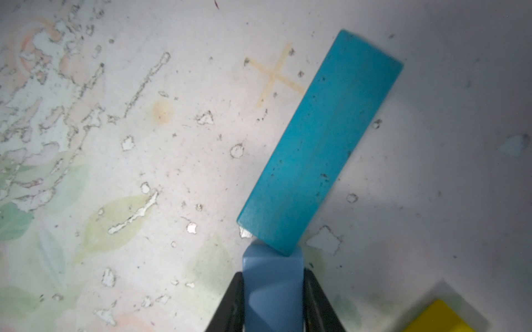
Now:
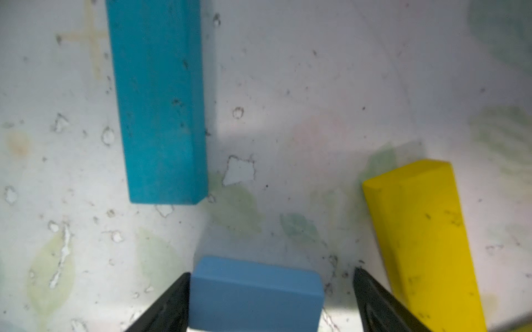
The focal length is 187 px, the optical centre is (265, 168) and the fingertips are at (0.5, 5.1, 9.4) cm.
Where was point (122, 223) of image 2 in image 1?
[203, 220]
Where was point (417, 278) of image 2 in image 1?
out of view
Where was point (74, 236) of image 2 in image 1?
[157, 205]
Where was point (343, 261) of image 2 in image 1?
out of view
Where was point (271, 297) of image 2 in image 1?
out of view
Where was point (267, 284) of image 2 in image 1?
out of view
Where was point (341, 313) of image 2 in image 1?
out of view
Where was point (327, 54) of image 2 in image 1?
[448, 199]
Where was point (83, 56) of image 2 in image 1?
[256, 84]
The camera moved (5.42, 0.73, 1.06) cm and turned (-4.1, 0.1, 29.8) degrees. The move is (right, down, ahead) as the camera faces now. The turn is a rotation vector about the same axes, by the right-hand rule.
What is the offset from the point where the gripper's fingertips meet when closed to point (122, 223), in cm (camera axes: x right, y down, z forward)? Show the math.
In image 1: (203, 220)
Lens distortion: small
Without the rotation = (203, 220) rotated by (4.1, -0.1, -29.8) degrees = (234, 230)
Disparity in x = 234 − 122 = 112 px
Pixels from centre = 234 − 265 = -31 px
Depth = (focal length × move right − pixels from centre × move ahead) ÷ disparity = (187 × 5.42 − (-31) × 1.06) ÷ 112 = (1013.54 − (-32.86)) ÷ 112 = 1046.4 ÷ 112 = 9.3 cm
Right of the camera ≈ -7.2 cm
Down from the camera ≈ 2.5 cm
From the fingertips = (right, down, depth) − fingertips = (-7.2, 2.5, 9.3) − (0.5, 5.1, 9.4) = (-7.7, -2.6, -0.1) cm
Between the fingers? no
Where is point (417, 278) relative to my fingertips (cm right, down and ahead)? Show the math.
In image 1: out of view, so can't triangulate
Estimated depth ≈ 7.8 cm
Right of the camera ≈ 6.4 cm
Down from the camera ≈ 4.3 cm
From the fingertips = (right, down, depth) − fingertips = (6.4, 4.3, 7.8) − (0.5, 5.1, 9.4) = (5.9, -0.8, -1.6) cm
Between the fingers? no
